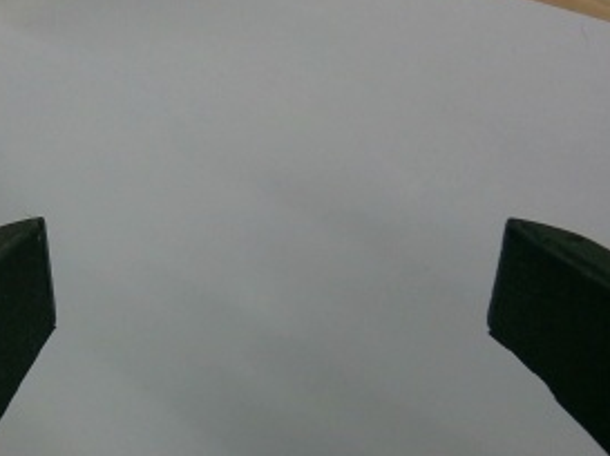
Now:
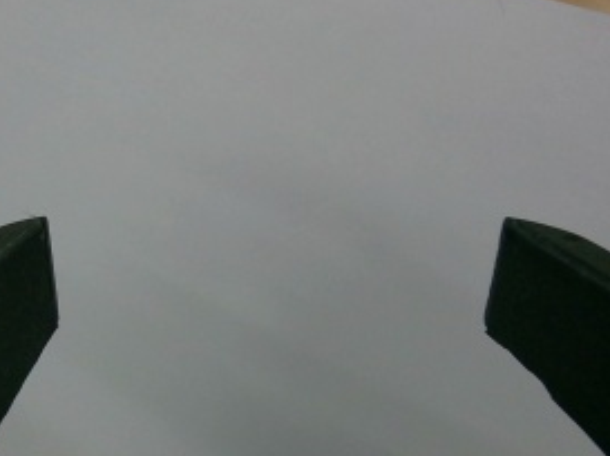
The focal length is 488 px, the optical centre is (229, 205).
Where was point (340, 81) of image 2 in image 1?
[416, 111]
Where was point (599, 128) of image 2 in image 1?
out of view
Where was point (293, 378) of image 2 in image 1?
[373, 421]
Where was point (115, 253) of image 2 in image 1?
[193, 279]
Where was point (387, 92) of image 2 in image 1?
[465, 125]
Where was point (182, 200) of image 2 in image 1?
[258, 228]
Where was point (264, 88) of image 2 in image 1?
[339, 115]
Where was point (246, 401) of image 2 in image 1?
[326, 441]
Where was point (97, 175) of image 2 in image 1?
[174, 198]
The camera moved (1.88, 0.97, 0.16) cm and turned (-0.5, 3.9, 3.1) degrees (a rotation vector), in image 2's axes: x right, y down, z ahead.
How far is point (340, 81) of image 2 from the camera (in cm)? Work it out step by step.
Same point in image 1: (416, 111)
Lens distortion: small
Without the rotation = (416, 111) rotated by (0.5, -3.9, -3.1) degrees = (374, 100)
Disparity in x = 374 - 340 = 34 px
Pixels from centre = 374 - 229 = 145 px
Depth = (focal length * move right - pixels from centre * move ahead) / disparity = (488 * 1.88 - 145 * 0.16) / 34 = (917.44 - 23.2) / 34 = 894.24 / 34 = 26.3 cm
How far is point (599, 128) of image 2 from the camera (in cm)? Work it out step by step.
Same point in image 1: out of view, so can't triangulate
Depth by eye ~ 24.4 cm
